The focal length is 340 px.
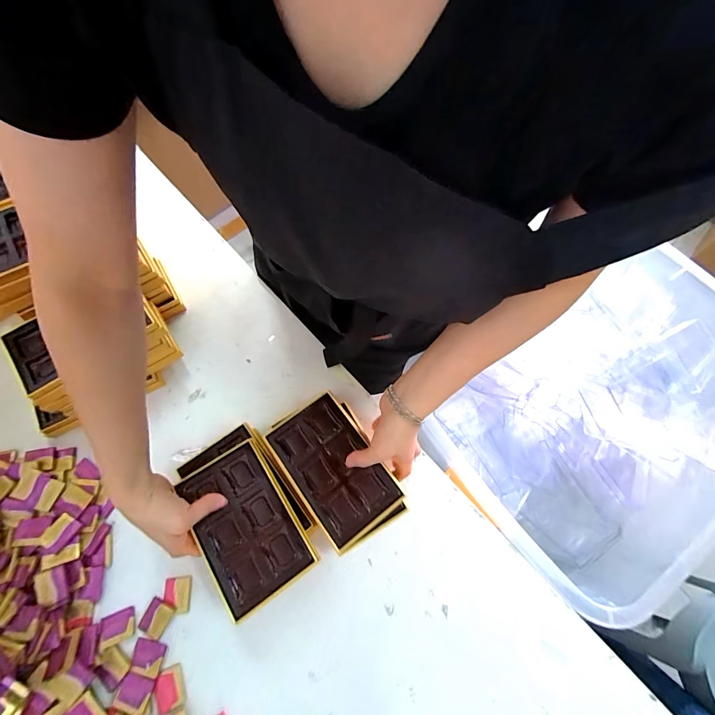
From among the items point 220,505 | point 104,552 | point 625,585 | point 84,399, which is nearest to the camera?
point 84,399

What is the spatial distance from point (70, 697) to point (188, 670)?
0.401 ft

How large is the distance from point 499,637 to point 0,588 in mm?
627

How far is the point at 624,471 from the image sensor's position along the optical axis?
788 mm

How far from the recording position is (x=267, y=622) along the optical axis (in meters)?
0.447

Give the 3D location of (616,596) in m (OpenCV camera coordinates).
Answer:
(0.515, 0.475, 0.680)

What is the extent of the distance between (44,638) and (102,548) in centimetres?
9.8

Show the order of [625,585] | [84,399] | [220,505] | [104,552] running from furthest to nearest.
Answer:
[625,585] > [104,552] > [220,505] > [84,399]

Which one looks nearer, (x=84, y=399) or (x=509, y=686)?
(x=84, y=399)

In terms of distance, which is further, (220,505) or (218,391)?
(218,391)

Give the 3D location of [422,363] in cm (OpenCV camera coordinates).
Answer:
(7.3, 0.6, 38.3)

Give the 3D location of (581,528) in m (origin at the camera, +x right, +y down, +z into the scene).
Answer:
(0.496, 0.379, 0.760)

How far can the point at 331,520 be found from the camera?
40.4cm

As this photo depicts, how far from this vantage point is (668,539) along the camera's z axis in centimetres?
65.4

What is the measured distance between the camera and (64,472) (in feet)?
1.611

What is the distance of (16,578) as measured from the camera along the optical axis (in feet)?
1.405

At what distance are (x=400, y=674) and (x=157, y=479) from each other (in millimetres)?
381

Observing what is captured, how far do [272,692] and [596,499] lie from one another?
706 mm

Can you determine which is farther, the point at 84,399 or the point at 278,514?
the point at 278,514

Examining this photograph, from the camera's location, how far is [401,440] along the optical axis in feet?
1.245

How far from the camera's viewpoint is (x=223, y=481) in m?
0.416

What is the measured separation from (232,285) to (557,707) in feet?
2.493

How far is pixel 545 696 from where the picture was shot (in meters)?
0.428
